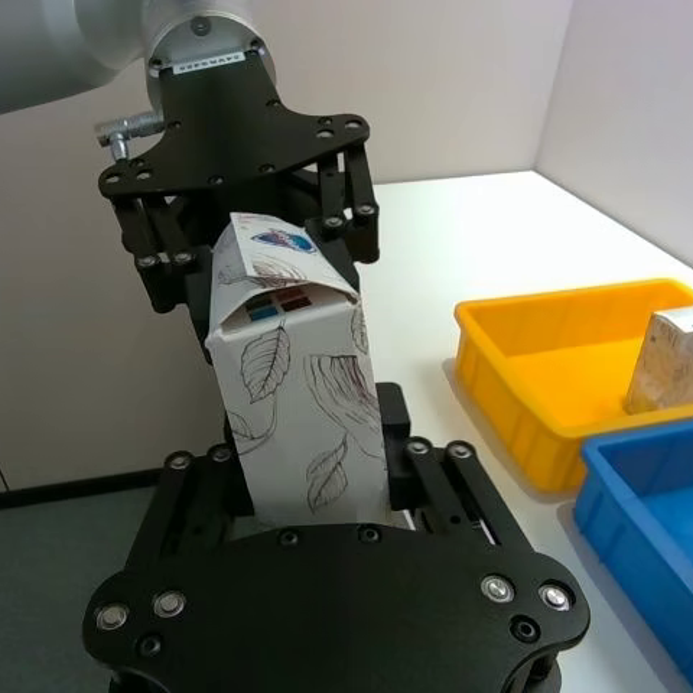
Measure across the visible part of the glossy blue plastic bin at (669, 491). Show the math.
Real size ≈ 14.7 cm
Opposite edges: (667, 425), (667, 650)
Size in the image = 650 - 425 = 225 px
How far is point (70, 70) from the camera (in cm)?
36.7
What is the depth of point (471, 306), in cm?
55.3
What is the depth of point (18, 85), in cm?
37.9
